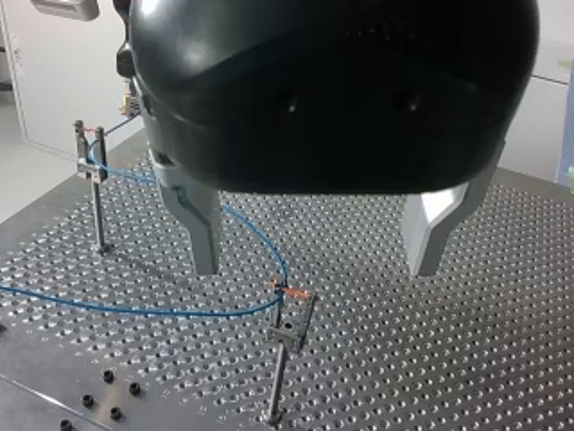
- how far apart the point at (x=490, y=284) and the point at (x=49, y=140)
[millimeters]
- 1837 mm or so.
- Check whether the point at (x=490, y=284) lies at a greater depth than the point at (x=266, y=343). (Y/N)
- Y
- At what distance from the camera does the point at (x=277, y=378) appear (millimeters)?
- The camera is 477 mm from the point at (x=277, y=378).
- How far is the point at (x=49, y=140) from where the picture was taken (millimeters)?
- It's roughly 2077 mm from the lens.
